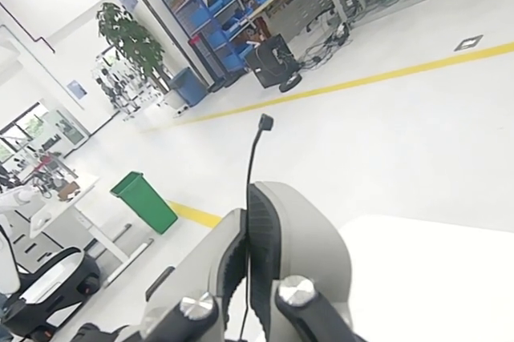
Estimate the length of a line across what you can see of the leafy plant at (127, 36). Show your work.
True size: about 128.3 cm
Opposite edges: (100, 9), (166, 75)
Size in pixels = sqrt((166 - 100)^2 + (75 - 9)^2) = 93 px
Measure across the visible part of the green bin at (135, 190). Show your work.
True size: about 49.2 cm
Opposite edges: (121, 179), (169, 226)
Size in pixels = sqrt((169 - 121)^2 + (226 - 179)^2) = 67 px
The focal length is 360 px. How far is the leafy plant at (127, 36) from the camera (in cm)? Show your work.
Distance from the camera = focal length * true size / size in pixels = 360 * 128.3 / 93 = 496.6 cm
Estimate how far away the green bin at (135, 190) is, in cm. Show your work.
Distance from the camera = focal length * true size / size in pixels = 360 * 49.2 / 67 = 264.4 cm
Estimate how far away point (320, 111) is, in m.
2.678
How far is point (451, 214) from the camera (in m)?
1.325
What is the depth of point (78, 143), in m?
6.457
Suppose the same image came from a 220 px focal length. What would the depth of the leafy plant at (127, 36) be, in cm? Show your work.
Distance from the camera = focal length * true size / size in pixels = 220 * 128.3 / 93 = 303.5 cm
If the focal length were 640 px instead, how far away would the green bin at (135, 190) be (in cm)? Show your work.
Distance from the camera = focal length * true size / size in pixels = 640 * 49.2 / 67 = 470.0 cm
